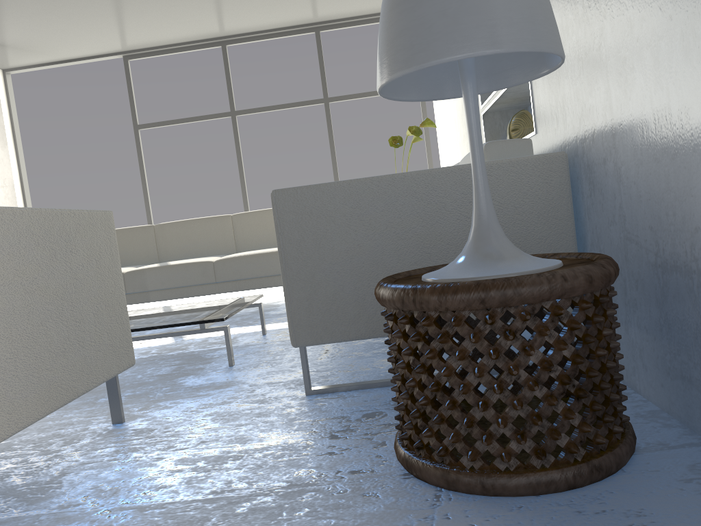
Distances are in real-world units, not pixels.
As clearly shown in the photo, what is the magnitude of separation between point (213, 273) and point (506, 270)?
2.88 metres

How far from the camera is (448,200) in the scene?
1626mm

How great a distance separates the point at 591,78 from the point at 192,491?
1272 mm

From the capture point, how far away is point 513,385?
54.1 inches

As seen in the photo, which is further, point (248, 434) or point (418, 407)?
point (248, 434)

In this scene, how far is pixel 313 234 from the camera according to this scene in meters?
1.65

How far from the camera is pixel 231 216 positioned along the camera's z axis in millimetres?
4304

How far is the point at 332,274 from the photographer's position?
1.66 metres

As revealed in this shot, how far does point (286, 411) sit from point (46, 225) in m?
0.74

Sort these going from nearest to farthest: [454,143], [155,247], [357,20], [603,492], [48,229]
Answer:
1. [603,492]
2. [48,229]
3. [454,143]
4. [155,247]
5. [357,20]

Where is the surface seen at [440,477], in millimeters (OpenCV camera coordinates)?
(153, 363, 1031)

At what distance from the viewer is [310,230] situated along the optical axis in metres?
1.65

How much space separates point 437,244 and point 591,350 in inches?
26.7

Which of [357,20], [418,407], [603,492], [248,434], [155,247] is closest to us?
[603,492]

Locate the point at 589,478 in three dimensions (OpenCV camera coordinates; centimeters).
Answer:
(38, 35, 98)

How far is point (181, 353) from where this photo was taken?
2687mm

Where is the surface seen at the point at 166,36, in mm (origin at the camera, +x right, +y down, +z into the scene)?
(-1780, -2190, 5878)

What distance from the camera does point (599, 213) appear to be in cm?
150

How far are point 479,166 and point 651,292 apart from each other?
1.52ft

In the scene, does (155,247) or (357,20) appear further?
(357,20)

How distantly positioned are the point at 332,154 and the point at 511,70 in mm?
4976

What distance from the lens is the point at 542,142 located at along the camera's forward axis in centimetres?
193

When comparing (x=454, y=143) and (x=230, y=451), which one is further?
(x=454, y=143)
